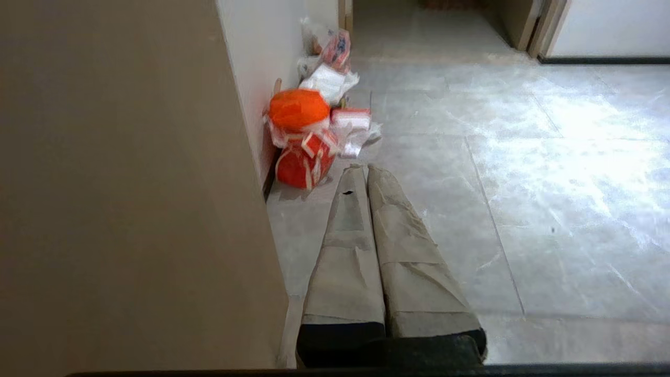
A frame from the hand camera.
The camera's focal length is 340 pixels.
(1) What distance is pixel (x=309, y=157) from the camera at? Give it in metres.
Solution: 1.139 metres
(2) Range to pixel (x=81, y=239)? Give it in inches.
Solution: 6.5 inches
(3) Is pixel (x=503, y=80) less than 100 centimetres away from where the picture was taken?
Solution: no
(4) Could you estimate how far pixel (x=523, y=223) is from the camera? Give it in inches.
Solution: 42.6 inches
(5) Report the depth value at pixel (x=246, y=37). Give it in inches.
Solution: 37.9 inches
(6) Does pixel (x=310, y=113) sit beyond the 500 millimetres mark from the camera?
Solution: yes
